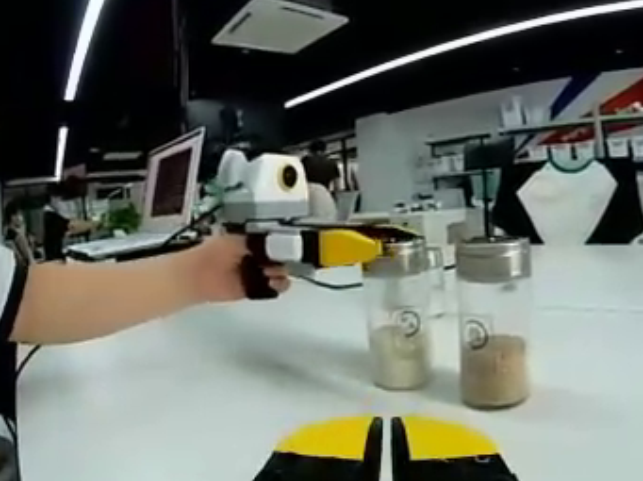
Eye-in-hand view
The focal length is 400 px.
### the camera and pixel (x=238, y=332) less than 4 ft apart? Answer yes or no.
Yes.

### Is pixel (x=336, y=0) in excess of 4 ft from the lens? Answer yes or no.
Yes.

### Give the depth of pixel (x=300, y=163) relative to the camera. (Unit: feet)
About 1.3 ft.

### Let me know how far beyond pixel (x=545, y=272) pixel (x=134, y=174) sits along the viewing direction. (Unit: feet)
About 15.6 ft.

### distance camera pixel (x=246, y=112)
(Unit: feet)
About 7.4 ft.

### What depth would a depth sensor at the camera report for pixel (x=498, y=153)? (Unit: feet)
About 12.1 ft.

